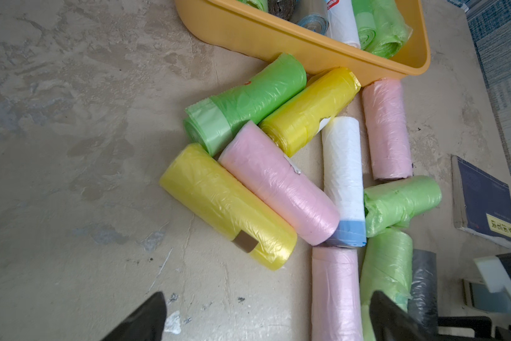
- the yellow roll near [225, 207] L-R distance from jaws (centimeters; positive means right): -3.6
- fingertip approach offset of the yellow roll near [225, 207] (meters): 0.083
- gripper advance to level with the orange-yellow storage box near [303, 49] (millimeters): 203
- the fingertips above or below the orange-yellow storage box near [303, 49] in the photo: below
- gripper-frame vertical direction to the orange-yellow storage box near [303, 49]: up
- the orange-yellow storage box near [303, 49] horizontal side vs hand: right
